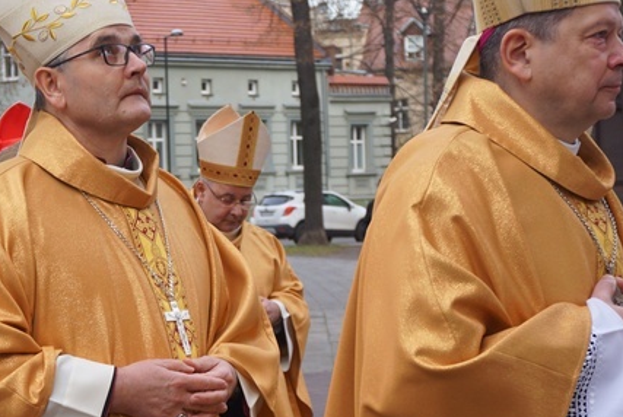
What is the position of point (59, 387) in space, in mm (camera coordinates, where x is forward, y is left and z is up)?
(3392, 569, -403)

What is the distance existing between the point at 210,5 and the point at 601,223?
53.0 metres

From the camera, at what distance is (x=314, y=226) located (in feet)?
103

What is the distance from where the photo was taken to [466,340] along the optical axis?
120 inches

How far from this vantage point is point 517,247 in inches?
125

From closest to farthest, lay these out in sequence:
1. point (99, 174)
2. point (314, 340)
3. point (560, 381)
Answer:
point (560, 381) → point (99, 174) → point (314, 340)

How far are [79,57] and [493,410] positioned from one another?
4.55 feet

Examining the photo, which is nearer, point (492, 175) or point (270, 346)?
point (492, 175)

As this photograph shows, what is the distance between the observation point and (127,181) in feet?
12.3

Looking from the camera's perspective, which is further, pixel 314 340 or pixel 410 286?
pixel 314 340

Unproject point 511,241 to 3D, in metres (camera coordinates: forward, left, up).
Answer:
(3.17, -0.41, -0.07)

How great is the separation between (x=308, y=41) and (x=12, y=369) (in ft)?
87.1

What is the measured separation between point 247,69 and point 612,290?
51.5 m

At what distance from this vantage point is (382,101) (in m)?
57.7

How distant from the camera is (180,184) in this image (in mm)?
4221

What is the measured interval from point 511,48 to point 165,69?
1874 inches

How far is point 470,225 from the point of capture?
3125 millimetres

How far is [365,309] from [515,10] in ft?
2.42

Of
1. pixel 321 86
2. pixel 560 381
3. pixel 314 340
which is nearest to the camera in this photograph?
pixel 560 381

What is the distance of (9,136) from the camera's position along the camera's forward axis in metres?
7.23

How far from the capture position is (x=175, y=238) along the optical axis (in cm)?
389

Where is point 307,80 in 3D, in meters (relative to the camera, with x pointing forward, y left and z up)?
(30.15, 0.09, 2.53)

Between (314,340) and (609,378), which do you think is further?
(314,340)
